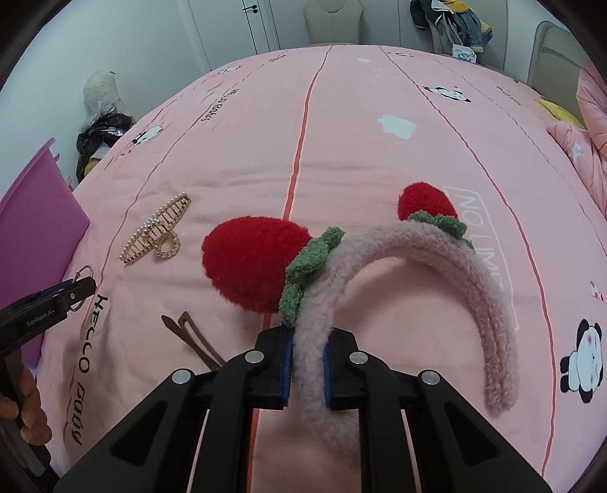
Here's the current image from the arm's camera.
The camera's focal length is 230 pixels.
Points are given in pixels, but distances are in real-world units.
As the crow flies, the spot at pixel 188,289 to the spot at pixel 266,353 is 0.140 meters.
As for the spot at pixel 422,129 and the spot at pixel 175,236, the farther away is the spot at pixel 422,129.
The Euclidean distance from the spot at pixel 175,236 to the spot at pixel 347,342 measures 0.214 meters.
